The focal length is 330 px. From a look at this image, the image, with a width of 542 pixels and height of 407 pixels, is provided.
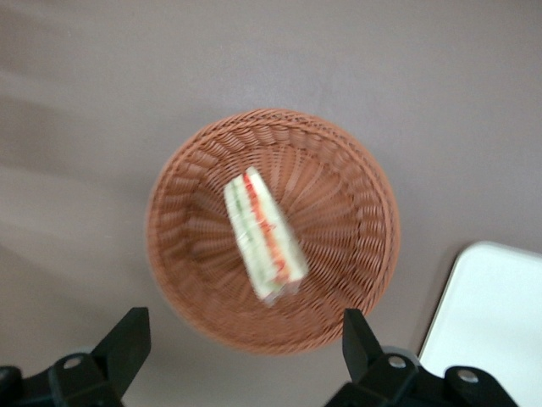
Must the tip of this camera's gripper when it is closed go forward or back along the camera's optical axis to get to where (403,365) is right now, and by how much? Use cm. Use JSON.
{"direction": "back", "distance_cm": 6.3}

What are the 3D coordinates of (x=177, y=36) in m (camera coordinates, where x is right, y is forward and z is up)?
(-0.116, 0.395, 0.207)

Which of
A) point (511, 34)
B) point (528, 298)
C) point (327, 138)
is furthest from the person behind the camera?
point (528, 298)

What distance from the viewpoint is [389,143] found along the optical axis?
0.412m

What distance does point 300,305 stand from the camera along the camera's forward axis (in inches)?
17.15

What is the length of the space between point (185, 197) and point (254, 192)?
9.6 centimetres

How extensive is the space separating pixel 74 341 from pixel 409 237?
490 millimetres

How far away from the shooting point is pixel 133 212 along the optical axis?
43.5 cm

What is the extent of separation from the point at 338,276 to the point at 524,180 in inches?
10.52

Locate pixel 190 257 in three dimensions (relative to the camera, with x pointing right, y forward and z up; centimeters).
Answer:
(-10.9, 43.1, -6.5)

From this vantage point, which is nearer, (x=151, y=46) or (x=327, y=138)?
(x=327, y=138)

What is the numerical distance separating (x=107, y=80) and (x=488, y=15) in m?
0.463

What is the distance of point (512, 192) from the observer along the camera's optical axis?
41.9cm

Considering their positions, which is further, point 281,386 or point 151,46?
point 281,386

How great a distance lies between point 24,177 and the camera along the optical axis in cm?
42.9

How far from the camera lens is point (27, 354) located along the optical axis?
47.4 centimetres

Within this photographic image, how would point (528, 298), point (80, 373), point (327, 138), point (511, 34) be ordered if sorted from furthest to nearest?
point (528, 298), point (511, 34), point (327, 138), point (80, 373)

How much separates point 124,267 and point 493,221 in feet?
1.625

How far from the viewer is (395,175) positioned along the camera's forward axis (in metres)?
0.419

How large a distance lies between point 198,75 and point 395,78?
0.240m

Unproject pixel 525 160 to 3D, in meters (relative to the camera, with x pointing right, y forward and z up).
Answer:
(0.318, 0.412, 0.060)

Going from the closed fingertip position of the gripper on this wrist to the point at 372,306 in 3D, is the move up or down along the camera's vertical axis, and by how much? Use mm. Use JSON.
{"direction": "down", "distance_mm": 65}

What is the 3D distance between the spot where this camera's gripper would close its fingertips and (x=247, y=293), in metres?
0.282

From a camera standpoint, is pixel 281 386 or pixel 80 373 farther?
pixel 281 386

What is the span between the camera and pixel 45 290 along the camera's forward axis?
456mm

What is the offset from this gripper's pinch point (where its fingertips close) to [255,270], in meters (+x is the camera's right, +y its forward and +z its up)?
(-0.006, 0.158, -0.009)

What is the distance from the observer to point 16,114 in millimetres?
415
